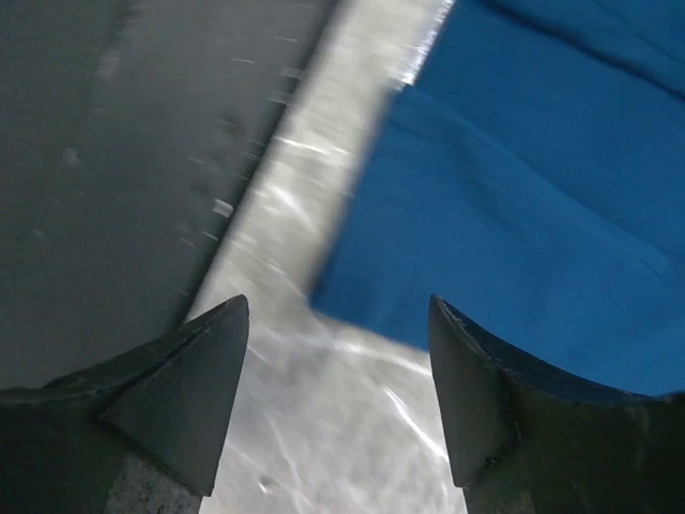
camera-to-point 127,100 distance:
162 mm
closest to lens, point 438,366 or point 320,282:
point 438,366
point 93,17 z distance from camera:
153 mm
farther object (point 33,80 | point 560,413):
point 33,80
3D dist point 438,366 to point 210,209:
116 mm
d(point 560,413, point 127,100):
177 mm
point 210,209 camera distance:
181 mm
